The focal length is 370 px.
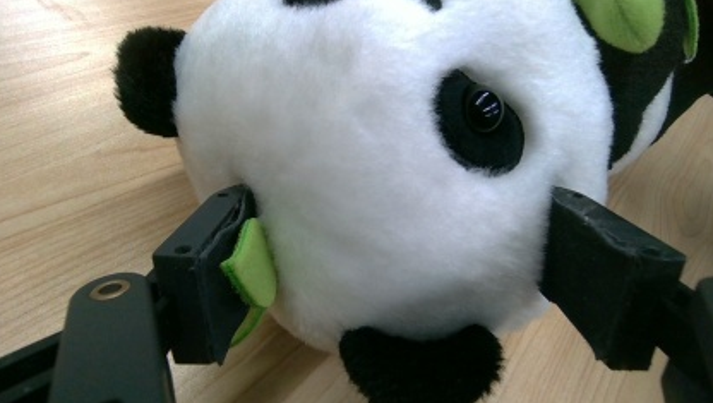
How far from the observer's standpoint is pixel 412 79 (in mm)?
73

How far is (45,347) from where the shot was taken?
0.191 ft

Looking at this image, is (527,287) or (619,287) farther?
(527,287)

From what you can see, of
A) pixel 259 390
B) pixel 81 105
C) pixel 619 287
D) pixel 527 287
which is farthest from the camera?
pixel 81 105

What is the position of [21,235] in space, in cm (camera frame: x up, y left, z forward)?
(-1.1, 11.1, 12.2)

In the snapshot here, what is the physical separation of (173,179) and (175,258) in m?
0.10

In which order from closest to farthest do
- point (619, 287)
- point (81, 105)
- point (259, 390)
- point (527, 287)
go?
point (619, 287), point (527, 287), point (259, 390), point (81, 105)

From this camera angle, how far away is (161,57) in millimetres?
96

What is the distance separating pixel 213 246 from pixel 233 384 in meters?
0.07

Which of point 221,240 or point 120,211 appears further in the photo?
point 120,211

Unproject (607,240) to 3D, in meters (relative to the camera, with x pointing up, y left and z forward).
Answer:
(-0.007, -0.043, 0.063)

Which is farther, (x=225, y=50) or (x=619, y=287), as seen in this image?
(x=225, y=50)

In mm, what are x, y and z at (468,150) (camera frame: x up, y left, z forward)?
(10, -23, 75)

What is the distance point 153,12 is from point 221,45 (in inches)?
6.24

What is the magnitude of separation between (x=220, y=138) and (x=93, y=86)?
117 mm

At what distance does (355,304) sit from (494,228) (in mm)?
32

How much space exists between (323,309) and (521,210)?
4.7 cm

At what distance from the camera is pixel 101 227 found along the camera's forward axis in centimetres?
13.1

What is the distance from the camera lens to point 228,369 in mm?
119

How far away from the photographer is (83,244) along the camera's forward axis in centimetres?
12.6

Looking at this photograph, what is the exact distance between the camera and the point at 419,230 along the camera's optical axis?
0.238 ft

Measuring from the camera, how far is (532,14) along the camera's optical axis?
0.09m

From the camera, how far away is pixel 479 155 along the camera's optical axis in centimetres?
7.4
